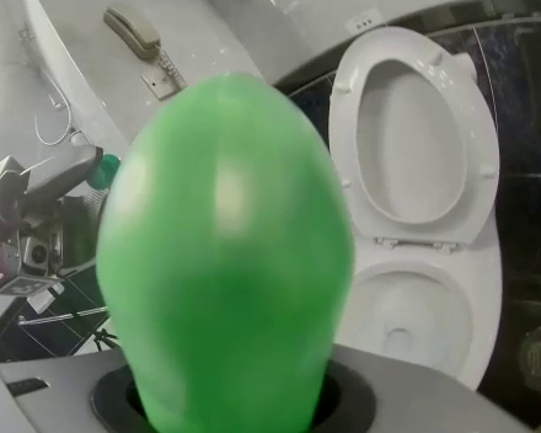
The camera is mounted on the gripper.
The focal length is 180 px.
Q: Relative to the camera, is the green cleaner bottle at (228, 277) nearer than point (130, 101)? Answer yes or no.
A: yes
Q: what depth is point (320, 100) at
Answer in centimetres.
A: 62.0 centimetres
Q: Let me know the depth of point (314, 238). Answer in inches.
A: 2.2 inches
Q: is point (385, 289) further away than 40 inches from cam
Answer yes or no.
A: no
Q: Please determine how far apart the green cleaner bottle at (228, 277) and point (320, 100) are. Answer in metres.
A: 0.743 metres
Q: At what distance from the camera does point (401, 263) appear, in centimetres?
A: 41.5 centimetres
